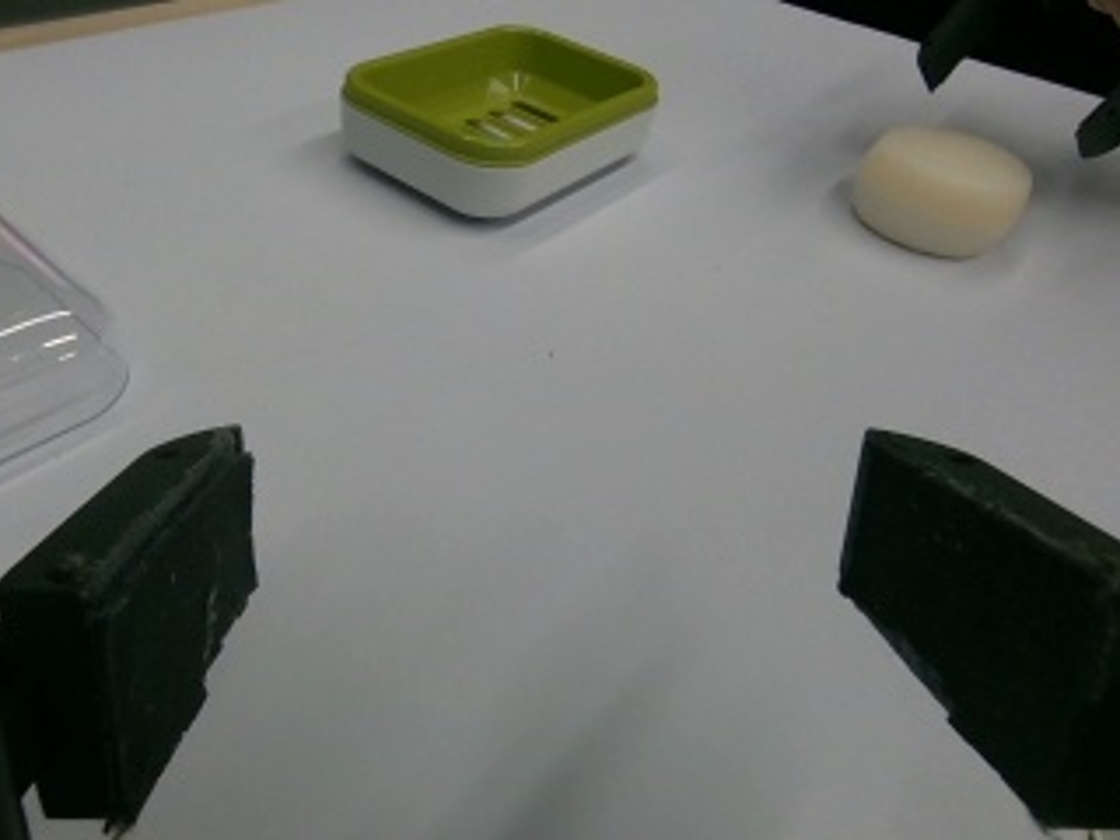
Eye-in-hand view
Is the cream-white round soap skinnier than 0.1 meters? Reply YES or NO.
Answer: YES.
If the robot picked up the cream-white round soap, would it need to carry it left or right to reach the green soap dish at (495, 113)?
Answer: left
